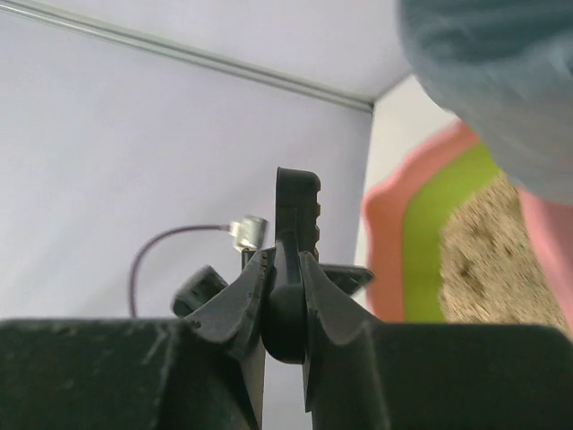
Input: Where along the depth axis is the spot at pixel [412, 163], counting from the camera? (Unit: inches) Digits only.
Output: 15.4
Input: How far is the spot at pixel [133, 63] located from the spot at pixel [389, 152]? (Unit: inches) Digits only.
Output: 23.8
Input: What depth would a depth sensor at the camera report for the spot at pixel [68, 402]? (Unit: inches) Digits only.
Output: 1.2
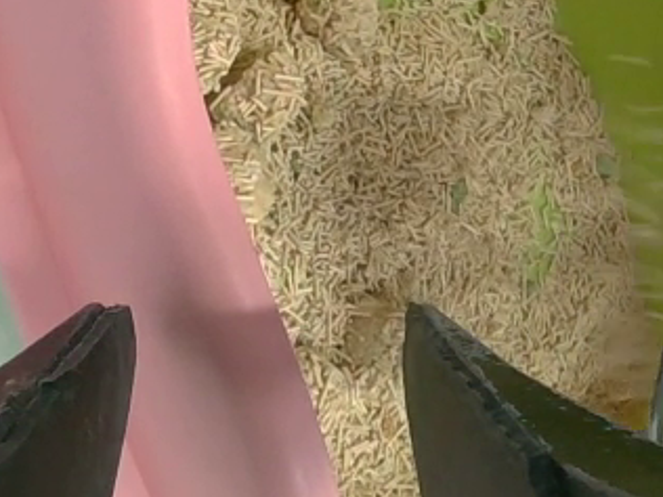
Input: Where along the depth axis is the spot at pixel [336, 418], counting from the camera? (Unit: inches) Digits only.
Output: 11.0
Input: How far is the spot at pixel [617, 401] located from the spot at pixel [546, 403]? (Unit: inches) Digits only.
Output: 11.9
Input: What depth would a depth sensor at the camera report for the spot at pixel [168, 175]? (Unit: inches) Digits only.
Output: 5.5
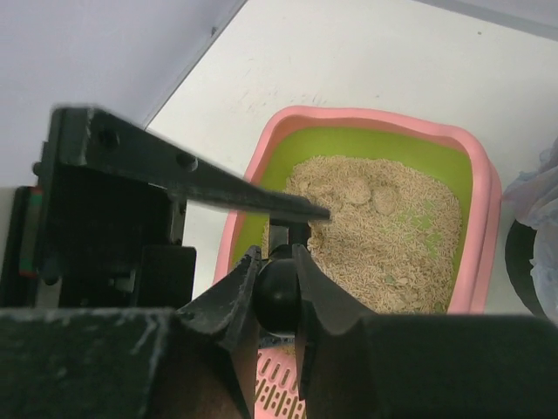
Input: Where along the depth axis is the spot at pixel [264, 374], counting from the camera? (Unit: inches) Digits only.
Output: 14.2
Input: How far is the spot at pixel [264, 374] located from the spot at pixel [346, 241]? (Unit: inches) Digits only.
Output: 7.5
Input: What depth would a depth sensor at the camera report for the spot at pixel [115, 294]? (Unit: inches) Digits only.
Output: 6.1
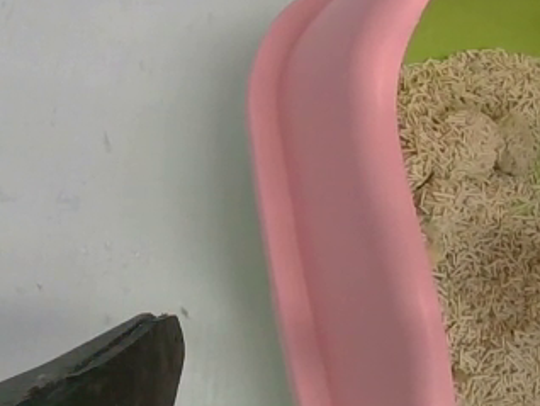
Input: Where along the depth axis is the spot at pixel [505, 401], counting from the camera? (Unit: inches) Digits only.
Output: 12.3
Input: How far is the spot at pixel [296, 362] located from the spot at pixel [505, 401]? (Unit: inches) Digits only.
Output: 5.2
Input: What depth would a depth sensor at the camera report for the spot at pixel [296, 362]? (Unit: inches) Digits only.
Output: 9.6
